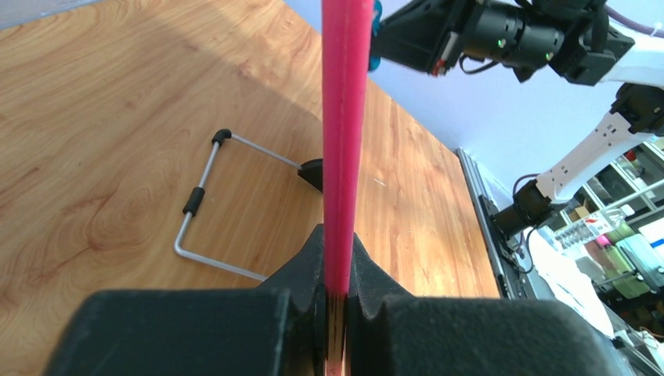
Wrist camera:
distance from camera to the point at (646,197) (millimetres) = 3249
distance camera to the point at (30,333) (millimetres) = 177
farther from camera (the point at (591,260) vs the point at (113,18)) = point at (591,260)
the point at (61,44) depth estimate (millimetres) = 293
